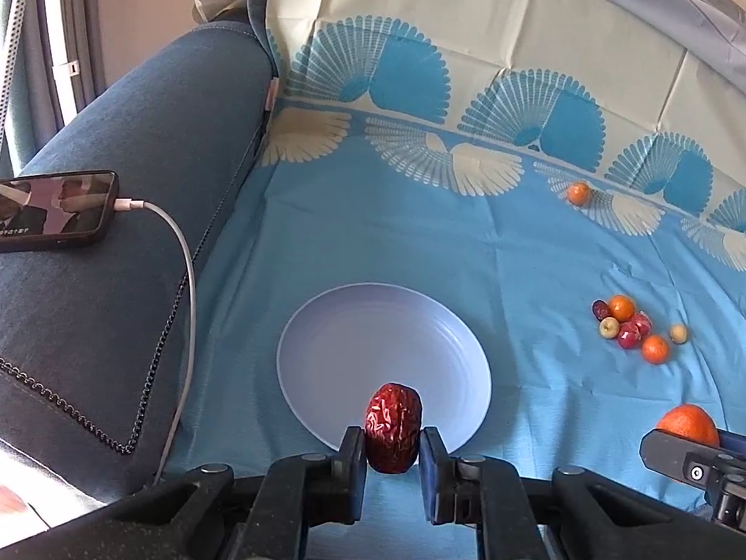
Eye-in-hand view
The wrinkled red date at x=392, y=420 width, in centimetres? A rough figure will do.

Roughly 2 cm

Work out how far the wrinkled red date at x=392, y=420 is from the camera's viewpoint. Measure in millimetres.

Roughly 139 mm

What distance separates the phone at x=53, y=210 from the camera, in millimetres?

Roughly 251 mm

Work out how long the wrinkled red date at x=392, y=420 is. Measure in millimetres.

Roughly 29 mm

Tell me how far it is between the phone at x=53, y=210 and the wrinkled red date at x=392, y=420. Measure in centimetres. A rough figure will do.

Roughly 29 cm

